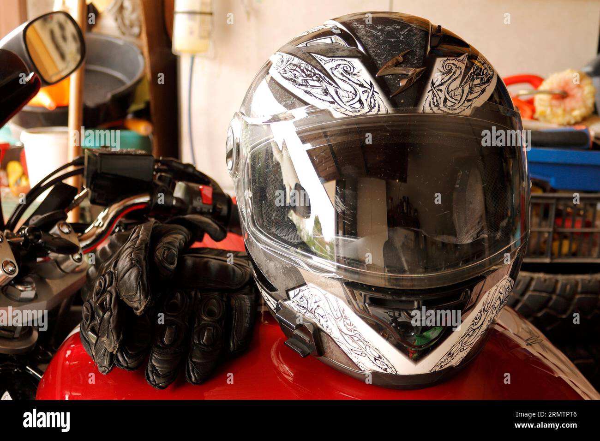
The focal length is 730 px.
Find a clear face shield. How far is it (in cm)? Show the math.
Location: (384, 191)
Endpoints: (235, 184), (525, 199)
Size in the image = √((525 − 235)² + (199 − 184)²) = 290 px
Real size ≈ 23.5 cm
Distance = focal length × real size / size in the image = 730 × 23.5 / 290 = 59.2 cm
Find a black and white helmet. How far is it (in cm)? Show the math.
Location: (382, 195)
Endpoints: (358, 15), (406, 384)
Size in the image = √((406 − 358)² + (384 − 15)²) = 372 px
Real size ≈ 30.6 cm
Distance = focal length × real size / size in the image = 730 × 30.6 / 372 = 60.0 cm
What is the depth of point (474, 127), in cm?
60.4
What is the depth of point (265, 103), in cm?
64.0
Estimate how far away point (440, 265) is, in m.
0.582
